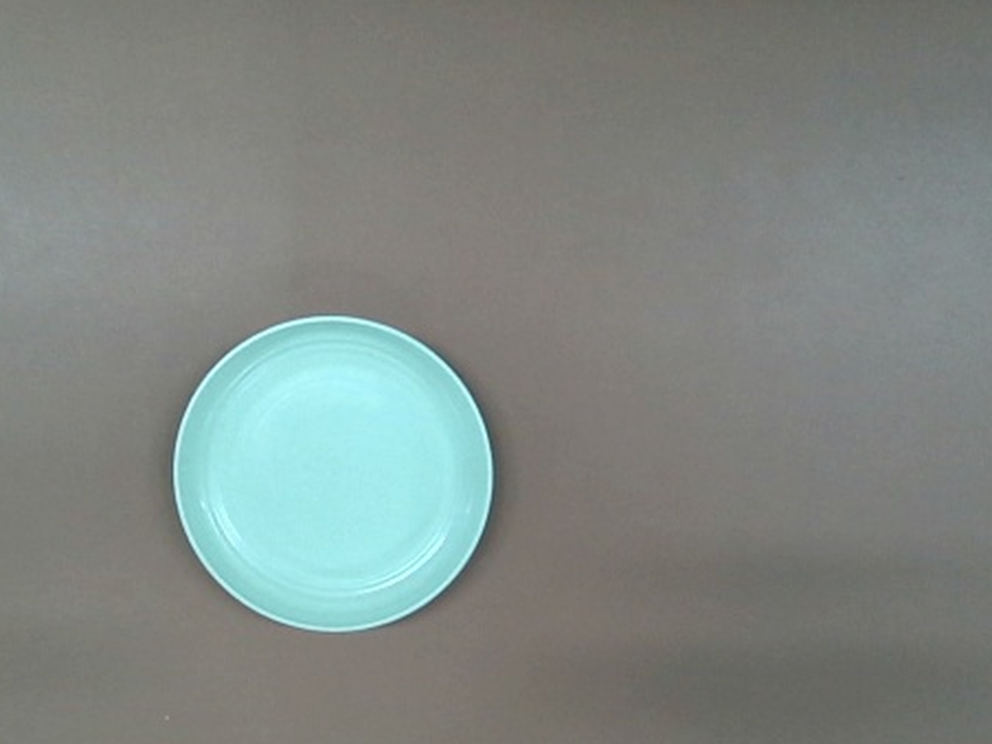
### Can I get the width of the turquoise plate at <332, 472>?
Roughly 0.197 meters.

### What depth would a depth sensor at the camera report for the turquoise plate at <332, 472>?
Roughly 0.546 meters.

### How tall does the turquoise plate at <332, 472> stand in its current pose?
Roughly 0.021 meters.

